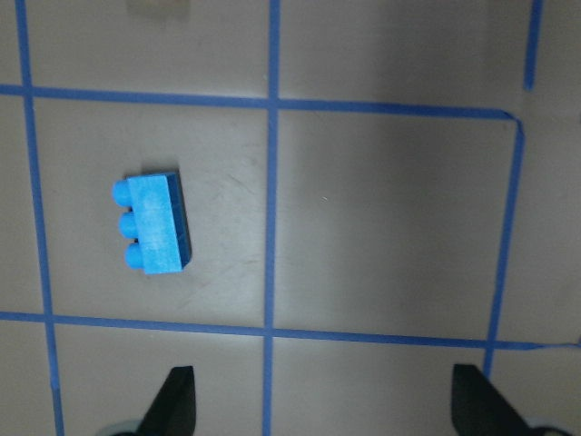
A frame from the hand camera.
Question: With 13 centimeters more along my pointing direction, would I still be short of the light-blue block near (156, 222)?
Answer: yes

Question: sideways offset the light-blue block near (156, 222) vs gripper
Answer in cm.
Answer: left 14.6 centimeters

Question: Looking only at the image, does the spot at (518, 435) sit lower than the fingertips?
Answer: yes

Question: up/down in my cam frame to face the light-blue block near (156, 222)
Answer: up

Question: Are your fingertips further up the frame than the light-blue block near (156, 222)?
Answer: no

